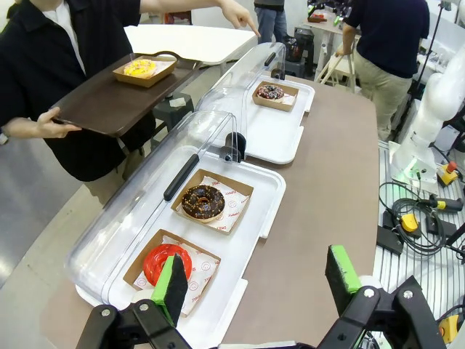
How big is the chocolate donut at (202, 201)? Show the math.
Actual span ≈ 9.3 cm
Opposite edges: (185, 193), (222, 212)
Span in the image = √((222 − 185)² + (212 − 193)²) = 42 px
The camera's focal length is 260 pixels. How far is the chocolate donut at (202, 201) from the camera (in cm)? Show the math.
Distance from the camera = focal length × actual span ÷ span in the image = 260 × 9.3 ÷ 42 = 57.6 cm
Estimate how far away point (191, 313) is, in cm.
42.3
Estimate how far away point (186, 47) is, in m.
1.307
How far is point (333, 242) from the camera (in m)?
0.538
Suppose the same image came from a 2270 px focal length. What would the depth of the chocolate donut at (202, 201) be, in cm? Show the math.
Distance from the camera = focal length × actual span ÷ span in the image = 2270 × 9.3 ÷ 42 = 502.6 cm
